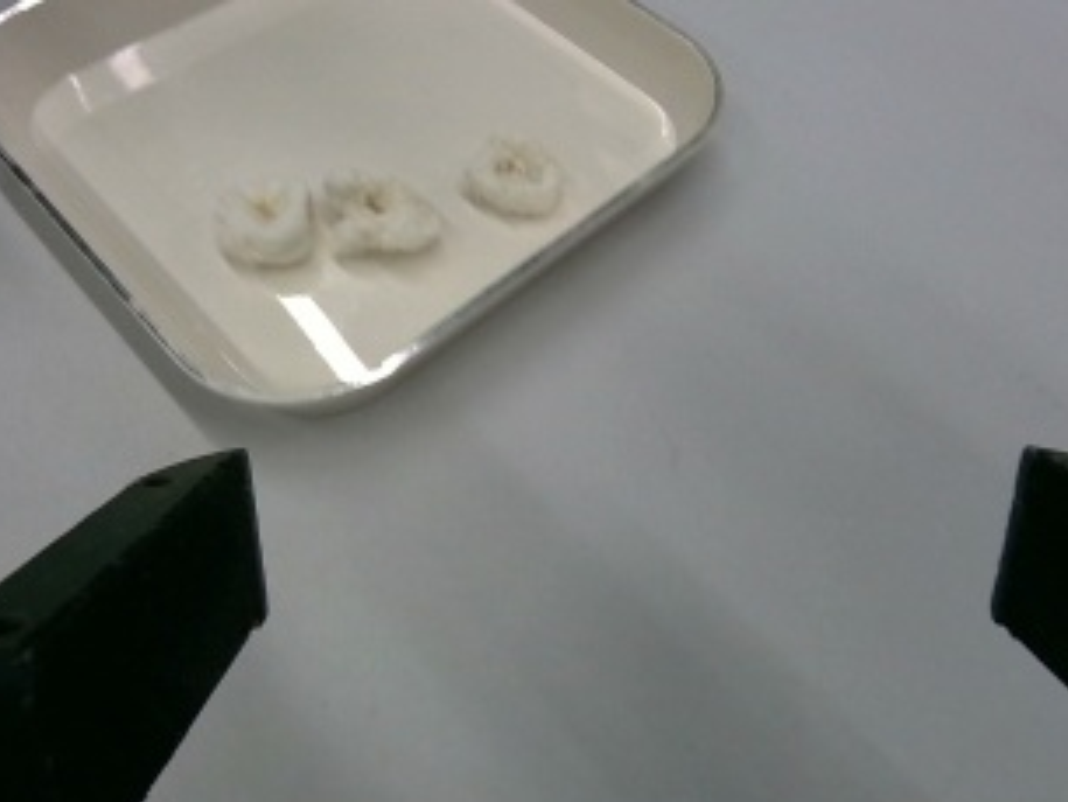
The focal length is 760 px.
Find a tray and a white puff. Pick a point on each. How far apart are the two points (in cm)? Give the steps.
Tray: at (141, 103), depth ≈ 20.3 cm
White puff: at (512, 176), depth ≈ 18.5 cm
Difference in the image plane ≈ 10.4 cm
Depth difference = 20.3 - 18.5 = 1.8 cm
Total distance = √(difference in the image plane² + depth difference²) = √(10.4² + 1.8²) = 10.6 cm
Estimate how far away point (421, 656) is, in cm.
14.0
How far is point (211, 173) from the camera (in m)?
0.191
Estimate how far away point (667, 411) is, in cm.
16.7
